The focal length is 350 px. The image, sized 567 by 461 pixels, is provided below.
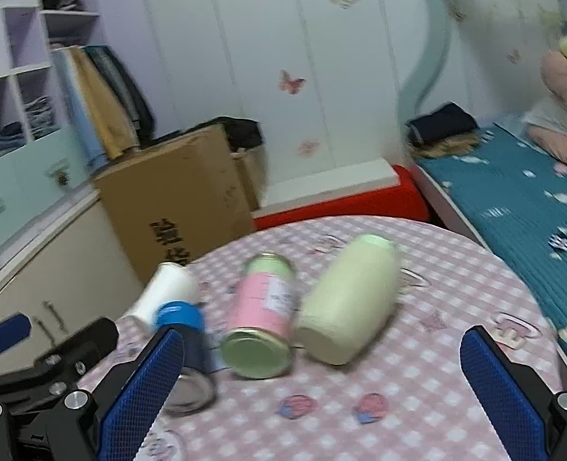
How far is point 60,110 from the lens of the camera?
1.147 meters

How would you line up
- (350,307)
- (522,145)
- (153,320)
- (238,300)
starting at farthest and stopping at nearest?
(522,145), (153,320), (238,300), (350,307)

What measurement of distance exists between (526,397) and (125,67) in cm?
191.6

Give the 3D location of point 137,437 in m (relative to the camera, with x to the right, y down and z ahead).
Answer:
(-0.042, 0.056, 0.077)

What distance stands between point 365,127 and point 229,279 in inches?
55.84

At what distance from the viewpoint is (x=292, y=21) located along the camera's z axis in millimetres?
1468

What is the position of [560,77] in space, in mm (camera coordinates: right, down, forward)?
(1143, -659, 995)

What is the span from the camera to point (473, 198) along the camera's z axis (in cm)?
105.5

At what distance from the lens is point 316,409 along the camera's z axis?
27.3 cm

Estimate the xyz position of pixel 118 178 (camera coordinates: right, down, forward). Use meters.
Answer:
(-0.585, -0.181, 1.112)

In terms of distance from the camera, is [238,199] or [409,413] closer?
[409,413]

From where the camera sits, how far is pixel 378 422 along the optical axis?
0.242 metres

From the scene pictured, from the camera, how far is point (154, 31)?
59.29 inches

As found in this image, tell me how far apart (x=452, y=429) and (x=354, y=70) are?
1666 mm

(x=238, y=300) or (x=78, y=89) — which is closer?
(x=238, y=300)

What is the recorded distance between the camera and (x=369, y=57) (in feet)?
5.002

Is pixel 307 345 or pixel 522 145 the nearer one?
pixel 307 345

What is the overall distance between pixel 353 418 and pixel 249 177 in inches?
52.83

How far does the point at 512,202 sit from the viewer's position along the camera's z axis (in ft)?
3.116

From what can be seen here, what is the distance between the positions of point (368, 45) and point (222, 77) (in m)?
0.745

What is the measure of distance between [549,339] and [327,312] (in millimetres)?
214

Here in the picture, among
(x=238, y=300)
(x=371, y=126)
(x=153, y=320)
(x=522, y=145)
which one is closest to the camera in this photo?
(x=238, y=300)

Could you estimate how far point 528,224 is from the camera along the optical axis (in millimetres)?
829
